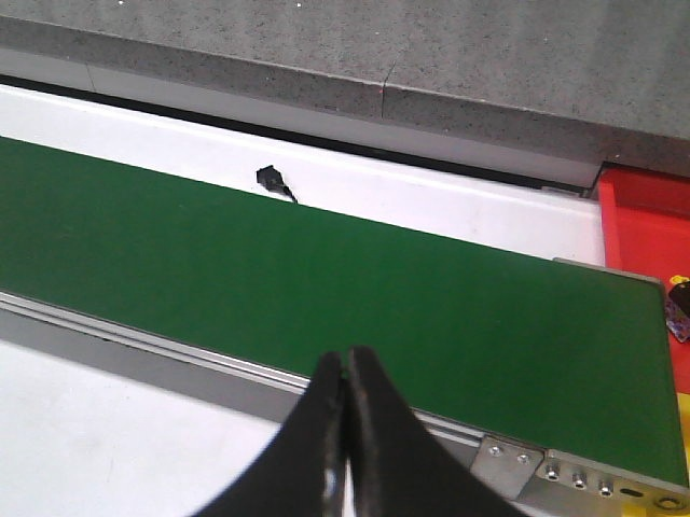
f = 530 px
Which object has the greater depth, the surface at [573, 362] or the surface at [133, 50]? surface at [133, 50]
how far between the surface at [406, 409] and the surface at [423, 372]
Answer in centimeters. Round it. 25
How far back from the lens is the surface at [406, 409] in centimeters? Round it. 9
